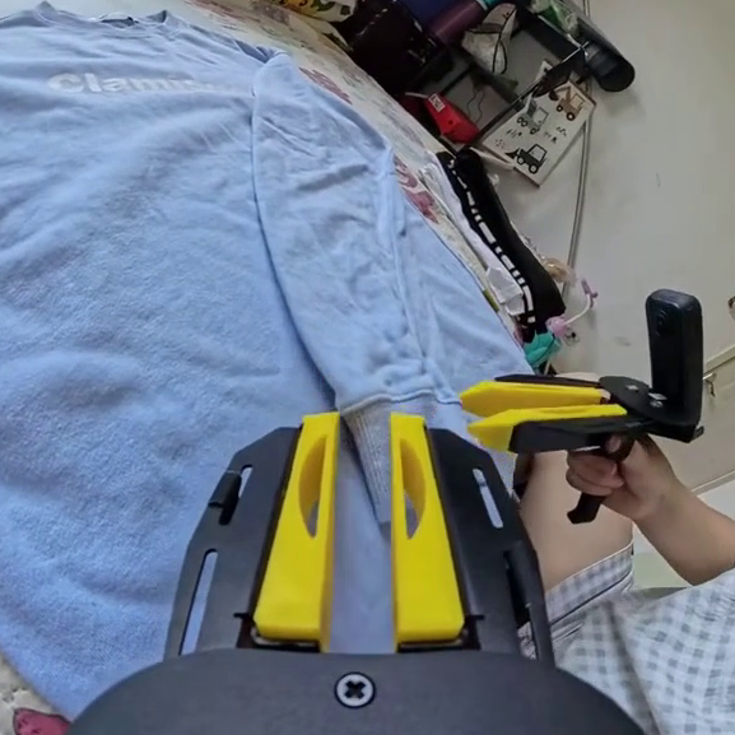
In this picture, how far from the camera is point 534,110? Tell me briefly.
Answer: Estimated at 1.7 meters.
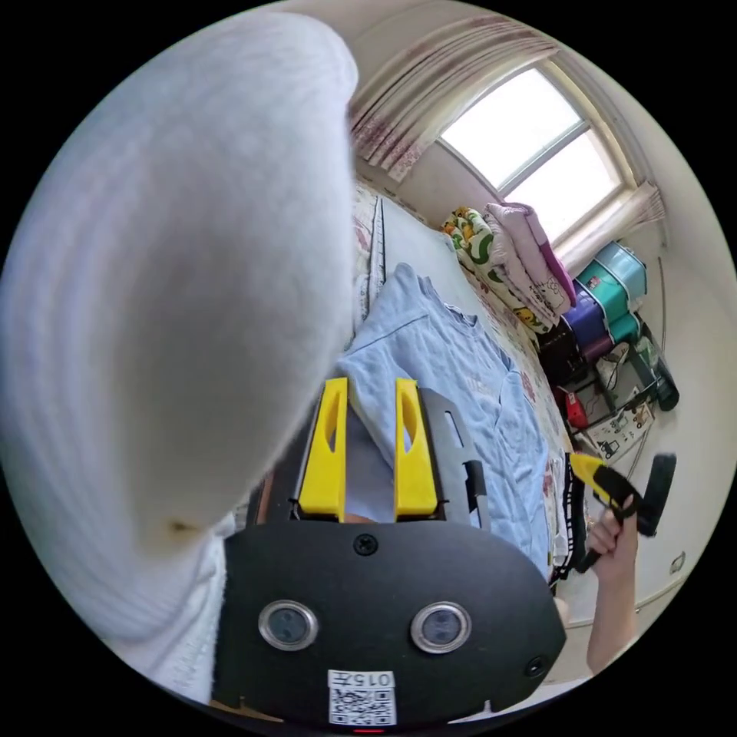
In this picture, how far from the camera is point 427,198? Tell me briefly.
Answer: Estimated at 1.3 meters.
